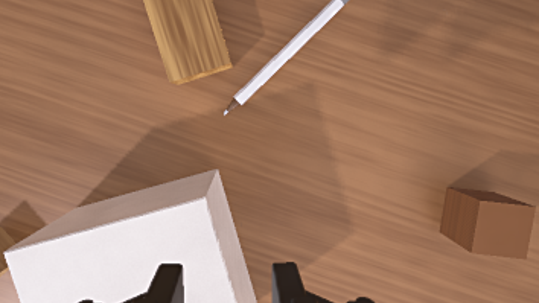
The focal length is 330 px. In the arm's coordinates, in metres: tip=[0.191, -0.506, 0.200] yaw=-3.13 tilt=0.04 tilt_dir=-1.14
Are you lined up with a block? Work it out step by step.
Block: pixel (178, 3)
Going straight down, the gripper lands at: (237, 194)
Gap right in the picture ~ -0.032 m
Gap up in the picture ~ 0.120 m
Picture right, in the arm's axes = (cos(yaw), sin(yaw)) = (cos(-3.13), sin(-3.13)) = (-1.000, -0.012)
Picture up, in the arm's axes = (-sin(yaw), cos(yaw)) = (0.012, -1.000)
Move = gap right * picture right + gap up * picture up = -0.032 * (-1.000, -0.012) + 0.120 * (0.012, -1.000) = (0.033, -0.120) m
Target = tip + move = (0.191, -0.506) + (0.033, -0.120) = (0.224, -0.626) m
Length of the move = sqrt(0.033**2 + (-0.120)**2) = 0.124 m
Lined up (within 0.02 m)? 0.124 >= 0.02, so no
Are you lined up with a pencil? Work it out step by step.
Pencil: pixel (293, 47)
Going straight down, the gripper lands at: (237, 194)
Gap right in the picture ~ 0.037 m
Gap up in the picture ~ 0.097 m
Picture right, in the arm's axes = (cos(yaw), sin(yaw)) = (cos(-3.13), sin(-3.13)) = (-1.000, -0.012)
Picture up, in the arm's axes = (-sin(yaw), cos(yaw)) = (0.012, -1.000)
Move = gap right * picture right + gap up * picture up = 0.037 * (-1.000, -0.012) + 0.097 * (0.012, -1.000) = (-0.036, -0.097) m
Target = tip + move = (0.191, -0.506) + (-0.036, -0.097) = (0.155, -0.603) m
Length of the move = sqrt((-0.036)**2 + (-0.097)**2) = 0.103 m
Lined up (within 0.02 m)? 0.103 >= 0.02, so no
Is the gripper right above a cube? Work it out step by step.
Cube: pixel (487, 223)
Going straight down, the gripper lands at: (237, 194)
Gap right in the picture ~ 0.144 m
Gap up in the picture ~ -0.010 m
Picture right, in the arm's axes = (cos(yaw), sin(yaw)) = (cos(-3.13), sin(-3.13)) = (-1.000, -0.012)
Picture up, in the arm's axes = (-sin(yaw), cos(yaw)) = (0.012, -1.000)
Move = gap right * picture right + gap up * picture up = 0.144 * (-1.000, -0.012) + (-0.010) * (0.012, -1.000) = (-0.144, 0.008) m
Target = tip + move = (0.191, -0.506) + (-0.144, 0.008) = (0.047, -0.498) m
Length of the move = sqrt((-0.144)**2 + 0.008**2) = 0.144 m
Lined up (within 0.02 m)? 0.144 >= 0.02, so no
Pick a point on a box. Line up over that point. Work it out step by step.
Box: pixel (128, 270)
Going straight down, the gripper lands at: (237, 194)
Gap right in the picture ~ -0.051 m
Gap up in the picture ~ -0.017 m
Picture right, in the arm's axes = (cos(yaw), sin(yaw)) = (cos(-3.13), sin(-3.13)) = (-1.000, -0.012)
Picture up, in the arm's axes = (-sin(yaw), cos(yaw)) = (0.012, -1.000)
Move = gap right * picture right + gap up * picture up = -0.051 * (-1.000, -0.012) + (-0.017) * (0.012, -1.000) = (0.051, 0.018) m
Target = tip + move = (0.191, -0.506) + (0.051, 0.018) = (0.242, -0.488) m
Length of the move = sqrt(0.051**2 + 0.018**2) = 0.054 m
Lined up already (within 0.02 m)? 0.054 >= 0.02, so no
